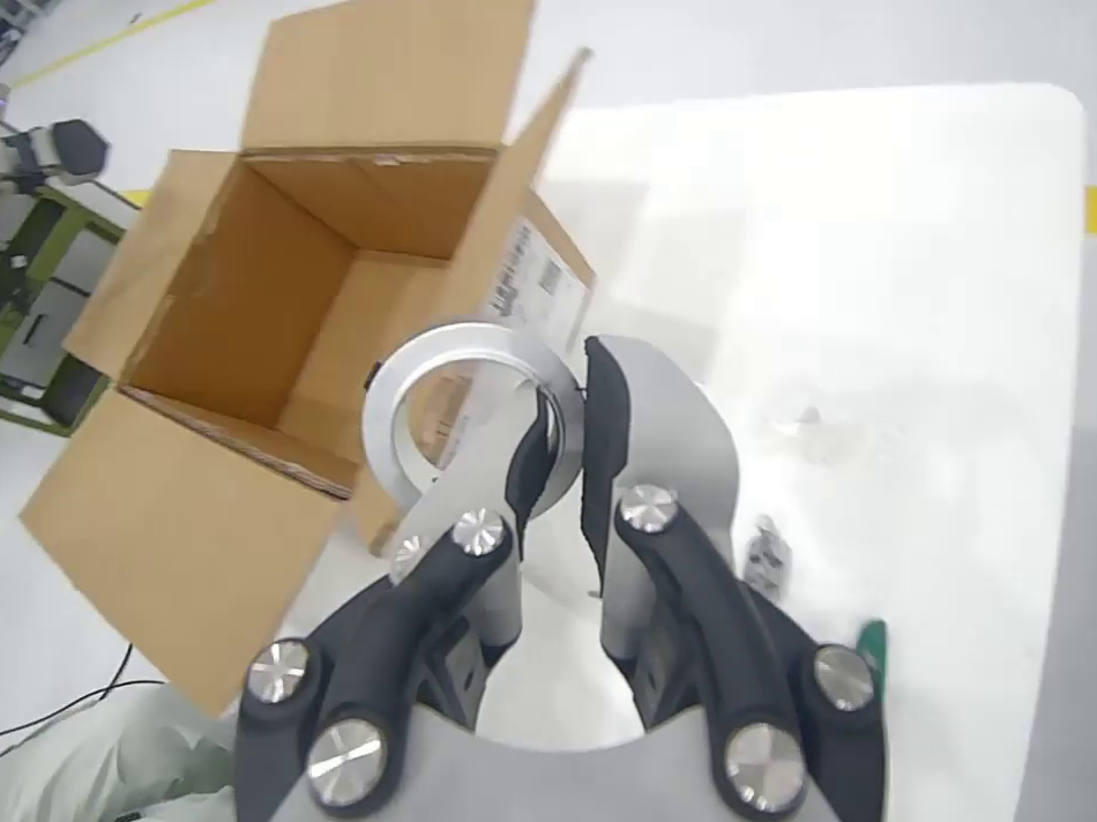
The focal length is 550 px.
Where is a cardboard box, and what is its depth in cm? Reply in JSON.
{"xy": [373, 209], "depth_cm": 49.4}
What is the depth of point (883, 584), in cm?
32.3
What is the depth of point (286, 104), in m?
0.451
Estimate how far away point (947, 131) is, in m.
0.400
